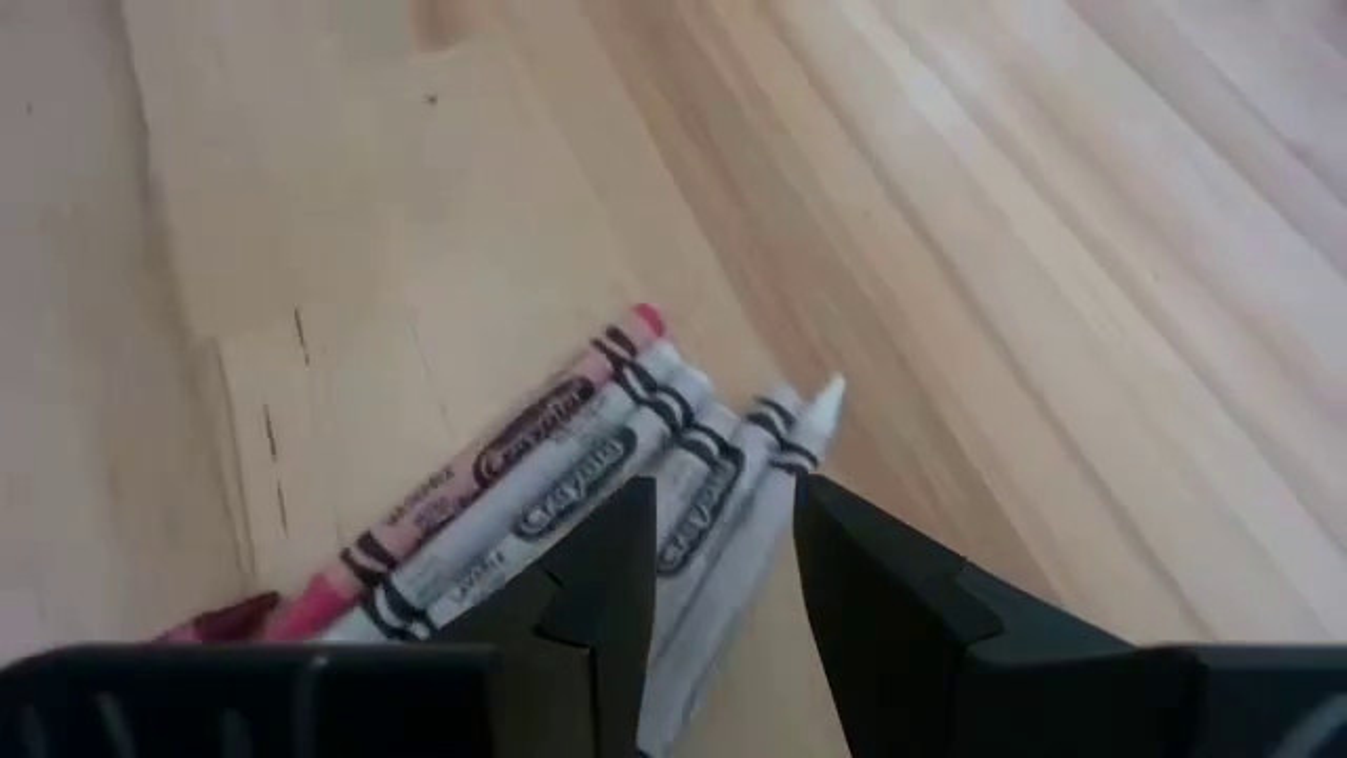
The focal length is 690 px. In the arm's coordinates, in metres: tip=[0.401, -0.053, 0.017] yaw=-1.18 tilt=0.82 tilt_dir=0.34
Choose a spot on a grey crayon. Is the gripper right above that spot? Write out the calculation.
Grey crayon: at (727, 516)
Spot straight below the gripper: (719, 532)
Offset right in the picture ≈ 0.001 m
Offset up in the picture ≈ 0.003 m
Picture right, in the arm's axes = (cos(yaw), sin(yaw)) = (cos(-1.18), sin(-1.18)) = (0.381, -0.925)
Picture up, in the arm's axes = (-sin(yaw), cos(yaw)) = (0.925, 0.381)
Move = offset right × picture right + offset up × picture up = 0.001 × (0.381, -0.925) + 0.003 × (0.925, 0.381) = (0.003, 0.000) m
New position = tip + move = (0.401, -0.053) + (0.003, 0.000) = (0.404, -0.053) m
Length of the move = √(0.003² + 0.000²) = 0.003 m
Lined up (within 0.02 m)? 0.003 < 0.02, so yes
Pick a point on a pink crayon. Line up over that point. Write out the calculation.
Pink crayon: at (506, 453)
Spot straight below the gripper: (719, 532)
Offset right in the picture ≈ -0.041 m
Offset up in the picture ≈ 0.015 m
Picture right, in the arm's axes = (cos(yaw), sin(yaw)) = (cos(-1.18), sin(-1.18)) = (0.381, -0.925)
Picture up, in the arm's axes = (-sin(yaw), cos(yaw)) = (0.925, 0.381)
Move = offset right × picture right + offset up × picture up = -0.041 × (0.381, -0.925) + 0.015 × (0.925, 0.381) = (-0.002, 0.044) m
New position = tip + move = (0.401, -0.053) + (-0.002, 0.044) = (0.399, -0.009) m
Length of the move = √((-0.002)² + 0.044²) = 0.044 m
Lined up to begin with (within 0.02 m)? 0.044 ≥ 0.02, so no
